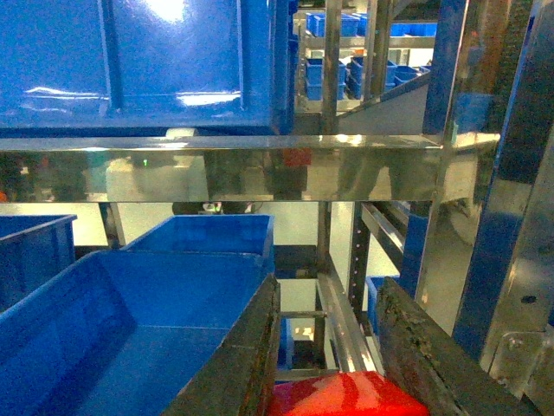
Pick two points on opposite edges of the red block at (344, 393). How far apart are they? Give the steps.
Actual size ≈ 2.9 cm
Edges: (273, 393), (407, 393)
Size in pixels = 407 - 273 = 134 px
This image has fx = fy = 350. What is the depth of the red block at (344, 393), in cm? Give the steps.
Distance from the camera = focal length × actual size / size in pixels = 350 × 2.9 / 134 = 7.6 cm
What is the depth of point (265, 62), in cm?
26.3
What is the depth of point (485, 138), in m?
0.222
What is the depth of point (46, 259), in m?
0.983
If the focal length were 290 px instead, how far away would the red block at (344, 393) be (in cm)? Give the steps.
Distance from the camera = focal length × actual size / size in pixels = 290 × 2.9 / 134 = 6.3 cm
